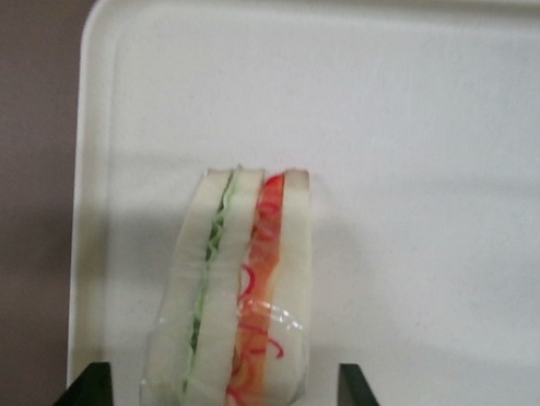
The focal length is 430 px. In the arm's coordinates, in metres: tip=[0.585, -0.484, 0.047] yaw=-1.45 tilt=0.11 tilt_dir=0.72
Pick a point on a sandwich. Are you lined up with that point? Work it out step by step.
Sandwich: at (230, 329)
Spot straight below the gripper: (228, 372)
Offset right in the image ~ 0.004 m
Offset up in the image ~ 0.022 m
Image right, in the arm's axes = (cos(yaw), sin(yaw)) = (cos(-1.45), sin(-1.45)) = (0.121, -0.993)
Image up, in the arm's axes = (-sin(yaw), cos(yaw)) = (0.993, 0.121)
Move = offset right * image right + offset up * image up = 0.004 * (0.121, -0.993) + 0.022 * (0.993, 0.121) = (0.022, -0.001) m
New position = tip + move = (0.585, -0.484) + (0.022, -0.001) = (0.607, -0.485) m
Distance to move = sqrt(0.022**2 + (-0.001)**2) = 0.022 m
Lined up (within 0.02 m)? 0.022 >= 0.02, so no
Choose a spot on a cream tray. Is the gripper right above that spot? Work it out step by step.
Cream tray: at (432, 187)
Spot straight below the gripper: (228, 372)
Offset right in the image ~ 0.090 m
Offset up in the image ~ 0.071 m
Image right, in the arm's axes = (cos(yaw), sin(yaw)) = (cos(-1.45), sin(-1.45)) = (0.121, -0.993)
Image up, in the arm's axes = (-sin(yaw), cos(yaw)) = (0.993, 0.121)
Move = offset right * image right + offset up * image up = 0.090 * (0.121, -0.993) + 0.071 * (0.993, 0.121) = (0.081, -0.081) m
New position = tip + move = (0.585, -0.484) + (0.081, -0.081) = (0.666, -0.565) m
Distance to move = sqrt(0.081**2 + (-0.081)**2) = 0.115 m
Lined up (within 0.02 m)? 0.115 >= 0.02, so no
